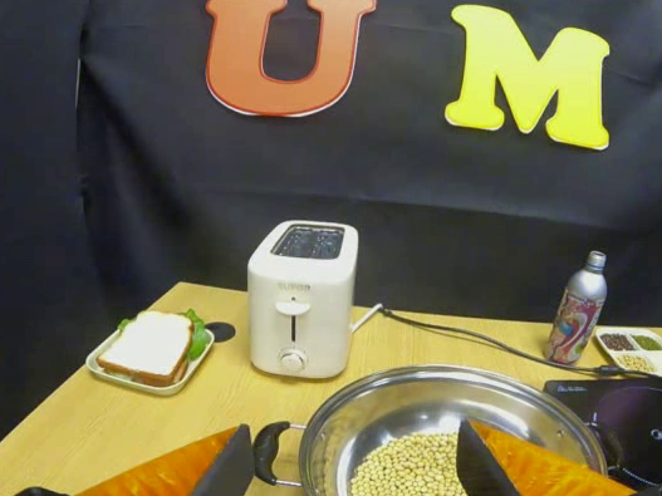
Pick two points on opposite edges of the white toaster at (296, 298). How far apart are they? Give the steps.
Physical span ≈ 11.5 cm
Edges: (247, 294), (352, 303)
Apparent span = √((352 − 247)² + (303 − 294)²) = 105 px
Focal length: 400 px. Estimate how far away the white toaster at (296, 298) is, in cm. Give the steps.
Distance from the camera = focal length × physical span / apparent span = 400 × 11.5 / 105 = 43.8 cm
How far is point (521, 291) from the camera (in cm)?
75.6
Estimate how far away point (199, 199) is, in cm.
68.1
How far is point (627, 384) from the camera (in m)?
0.40
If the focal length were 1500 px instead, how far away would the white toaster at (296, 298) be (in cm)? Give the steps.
Distance from the camera = focal length × physical span / apparent span = 1500 × 11.5 / 105 = 164.3 cm
